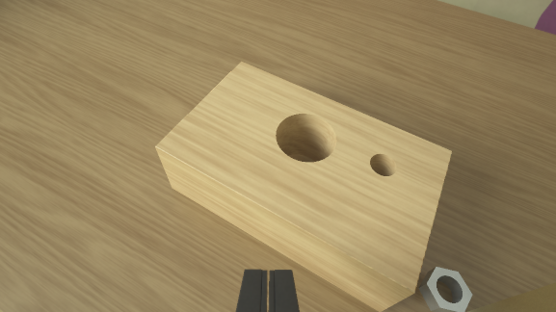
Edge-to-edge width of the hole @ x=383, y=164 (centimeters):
1.8
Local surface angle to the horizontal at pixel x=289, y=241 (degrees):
90
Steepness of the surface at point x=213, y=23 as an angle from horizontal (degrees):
0
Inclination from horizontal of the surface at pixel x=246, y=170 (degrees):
0
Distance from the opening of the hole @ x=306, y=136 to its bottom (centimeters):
5.5
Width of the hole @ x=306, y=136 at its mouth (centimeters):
4.3
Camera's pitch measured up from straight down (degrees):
34
